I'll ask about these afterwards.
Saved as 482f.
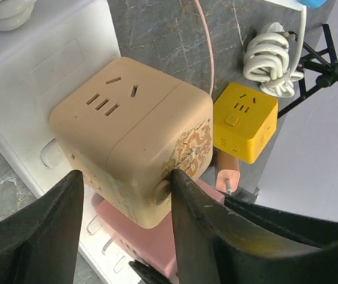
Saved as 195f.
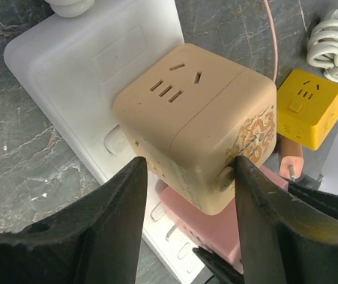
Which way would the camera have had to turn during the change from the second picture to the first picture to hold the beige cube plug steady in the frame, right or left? Left
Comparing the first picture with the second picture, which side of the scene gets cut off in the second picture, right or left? Right
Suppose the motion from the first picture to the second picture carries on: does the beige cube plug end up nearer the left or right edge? Right
